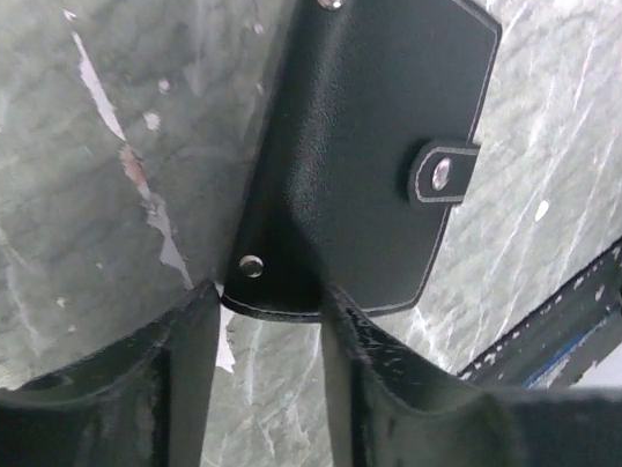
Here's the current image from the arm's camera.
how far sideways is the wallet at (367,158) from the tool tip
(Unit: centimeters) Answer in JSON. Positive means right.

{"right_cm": 2.9}

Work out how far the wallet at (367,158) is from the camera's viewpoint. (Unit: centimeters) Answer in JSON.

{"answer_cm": 15.0}

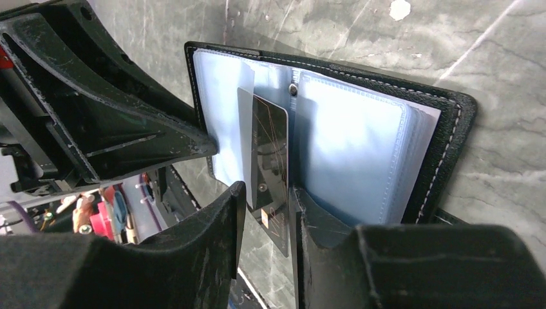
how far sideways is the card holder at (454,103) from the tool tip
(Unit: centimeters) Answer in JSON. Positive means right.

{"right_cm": 5.9}

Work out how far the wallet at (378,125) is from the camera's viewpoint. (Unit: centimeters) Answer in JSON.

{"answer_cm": 9.9}

